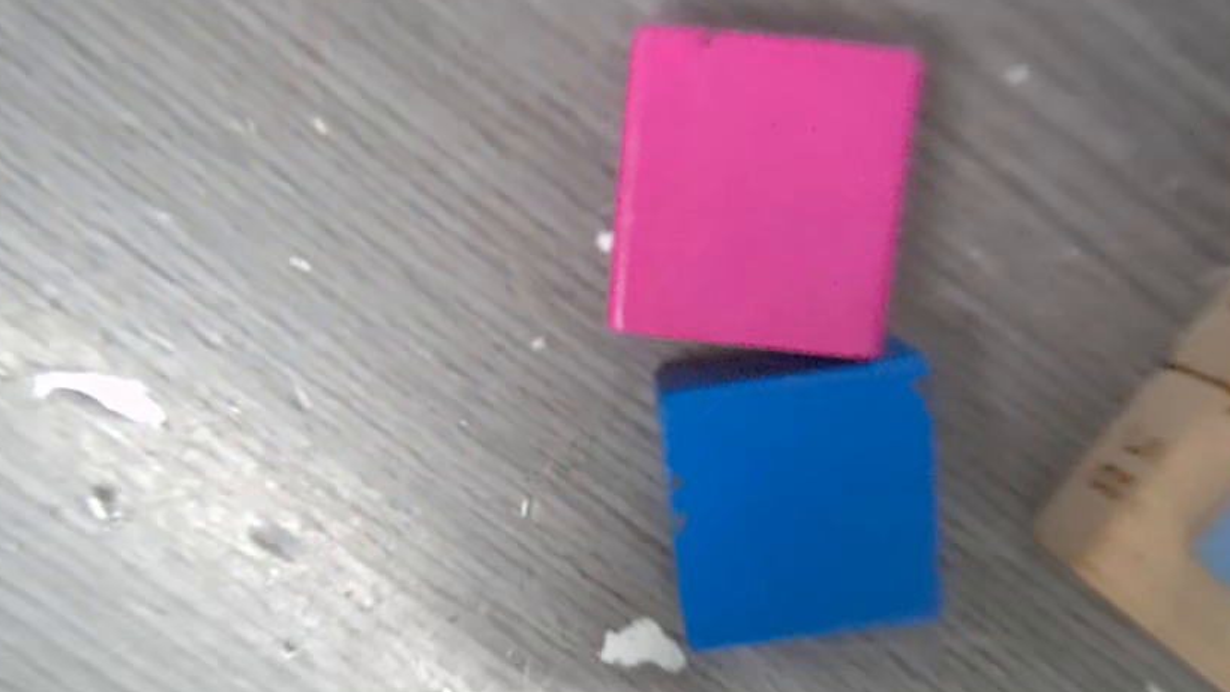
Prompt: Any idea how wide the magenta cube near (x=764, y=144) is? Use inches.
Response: 1 in

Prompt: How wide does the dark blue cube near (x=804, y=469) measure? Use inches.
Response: 1 in

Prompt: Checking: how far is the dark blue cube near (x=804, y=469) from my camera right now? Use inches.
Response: 4 in

